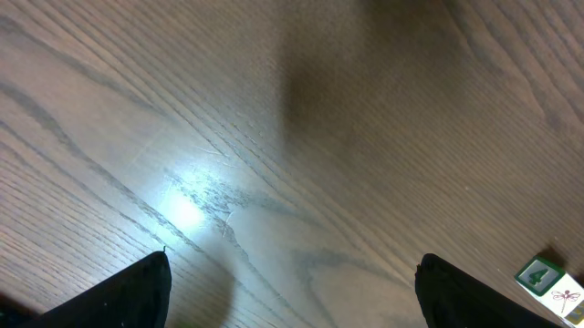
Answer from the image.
Left or right of the claw is the dragonfly block?
=> Relative to my fingers, the dragonfly block is on my right.
How big a vertical shift, in the tool frame, aims the gripper at the dragonfly block, in cm?
=> On the wrist cam picture, the dragonfly block is away from where the fingers aim, vertically, by 12.3 cm down.
How much approach distance remains between the fingertips and the dragonfly block, in cm?
=> Projected onto the approach axis, the distance from the fingertips to the dragonfly block comes to 10.2 cm.
